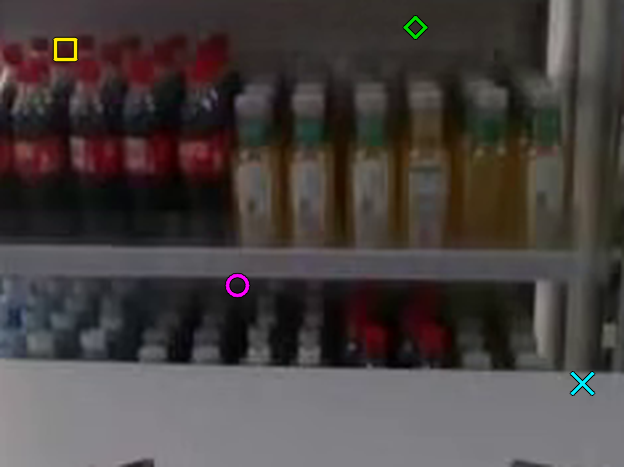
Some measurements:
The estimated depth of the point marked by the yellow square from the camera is 4.1 feet.
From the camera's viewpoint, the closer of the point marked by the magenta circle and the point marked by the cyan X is the point marked by the cyan X.
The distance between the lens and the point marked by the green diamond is 4.6 feet.
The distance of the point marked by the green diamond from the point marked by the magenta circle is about 1.6 feet.
